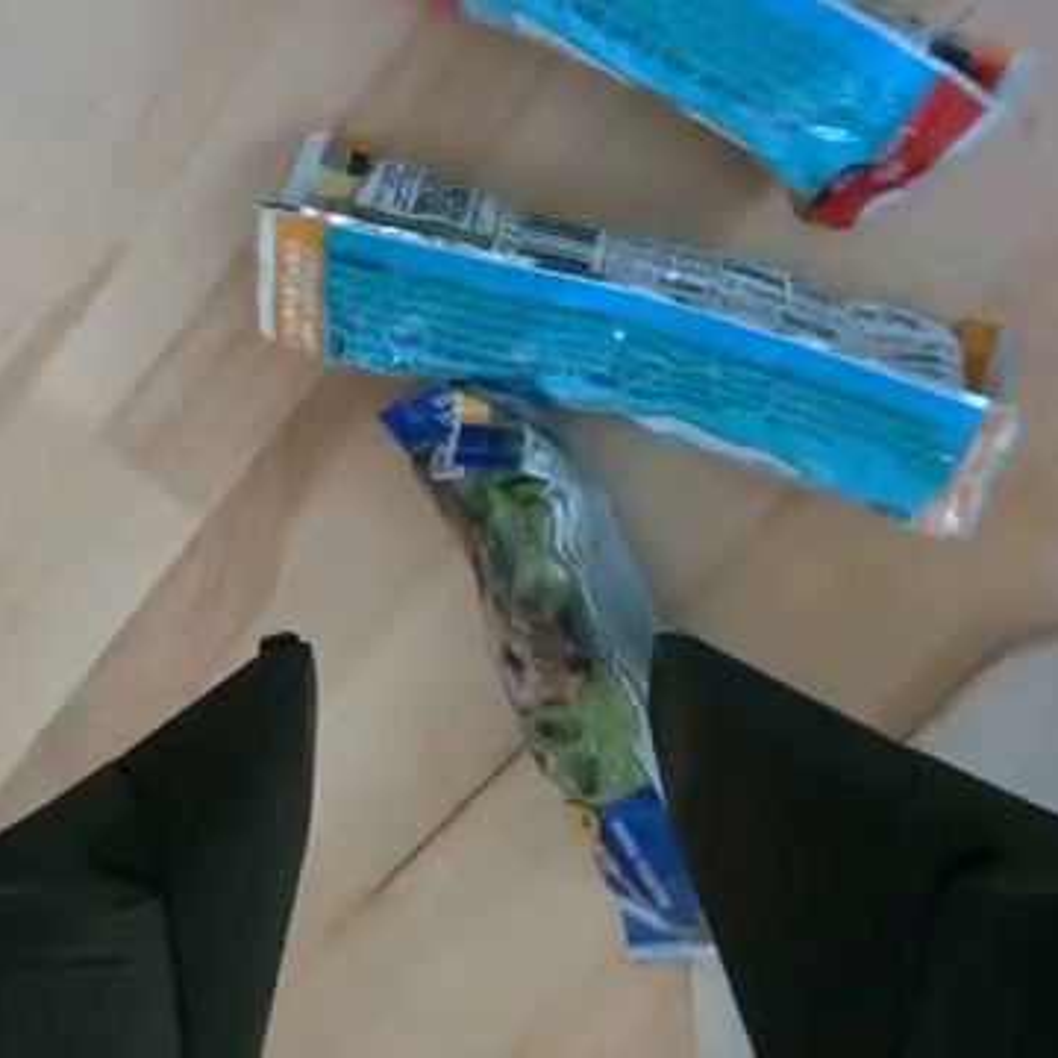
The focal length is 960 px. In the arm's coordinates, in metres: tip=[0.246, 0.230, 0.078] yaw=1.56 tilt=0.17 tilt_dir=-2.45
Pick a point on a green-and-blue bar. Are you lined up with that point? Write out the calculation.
Green-and-blue bar: pixel (559, 633)
Spot straight below the gripper: (511, 550)
Offset right in the image ≈ 0.009 m
Offset up in the image ≈ -0.016 m
Image right, in the arm's axes = (cos(yaw), sin(yaw)) = (cos(1.56), sin(1.56)) = (0.011, 1.000)
Image up, in the arm's axes = (-sin(yaw), cos(yaw)) = (-1.000, 0.011)
Move = offset right × image right + offset up × image up = 0.009 × (0.011, 1.000) + (-0.016) × (-1.000, 0.011) = (0.016, 0.009) m
Goal = tip + move = (0.246, 0.230) + (0.016, 0.009) = (0.262, 0.239) m
Length of the move = √(0.016² + 0.009²) = 0.018 m
Lined up (within 0.02 m)? 0.018 < 0.02, so yes
